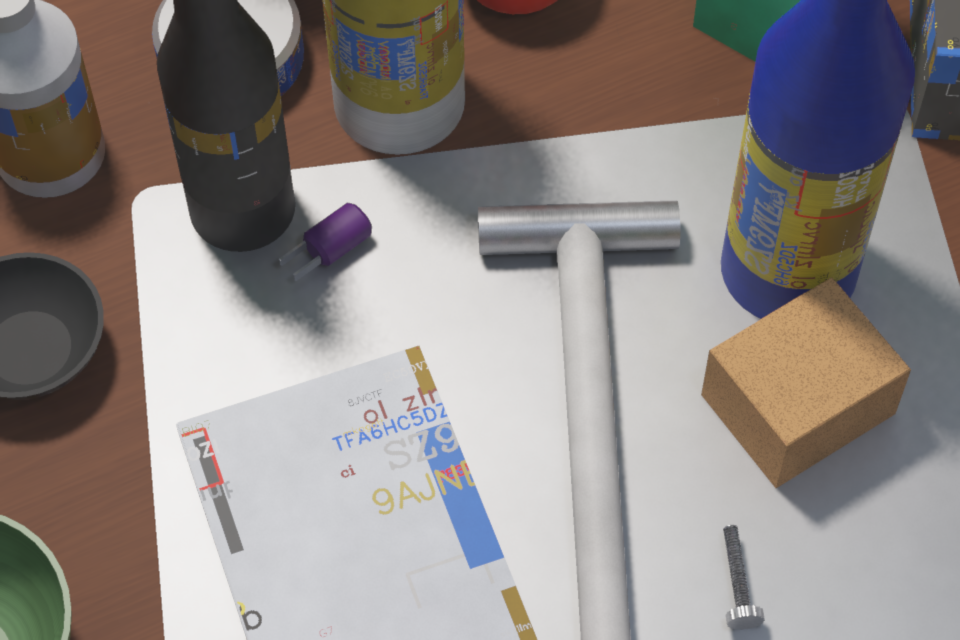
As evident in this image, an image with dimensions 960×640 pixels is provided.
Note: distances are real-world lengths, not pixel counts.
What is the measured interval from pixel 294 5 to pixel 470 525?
33.5 centimetres

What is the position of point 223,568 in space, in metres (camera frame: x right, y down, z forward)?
(-0.131, 0.126, 1.118)

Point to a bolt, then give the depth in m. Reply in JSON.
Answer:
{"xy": [739, 585], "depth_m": 1.107}

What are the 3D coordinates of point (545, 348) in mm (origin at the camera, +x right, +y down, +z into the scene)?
(35, 15, 1190)

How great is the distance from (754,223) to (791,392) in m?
0.089

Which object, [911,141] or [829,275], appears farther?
[911,141]

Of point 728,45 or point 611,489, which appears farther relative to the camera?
point 728,45

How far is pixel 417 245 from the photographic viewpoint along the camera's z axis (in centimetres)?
122.3

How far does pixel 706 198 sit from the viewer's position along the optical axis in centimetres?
123.7

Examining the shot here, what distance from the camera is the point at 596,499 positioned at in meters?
1.117

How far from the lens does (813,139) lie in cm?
104.4

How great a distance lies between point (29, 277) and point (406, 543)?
259 mm

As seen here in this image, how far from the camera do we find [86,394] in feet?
3.862

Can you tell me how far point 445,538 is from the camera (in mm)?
1122

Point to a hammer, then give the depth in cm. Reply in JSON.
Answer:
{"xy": [588, 372], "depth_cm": 115.4}

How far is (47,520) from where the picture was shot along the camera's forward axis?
1141 mm

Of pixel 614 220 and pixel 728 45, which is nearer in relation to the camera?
pixel 614 220

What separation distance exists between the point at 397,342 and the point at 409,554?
13.1cm

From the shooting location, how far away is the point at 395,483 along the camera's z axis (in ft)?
3.732
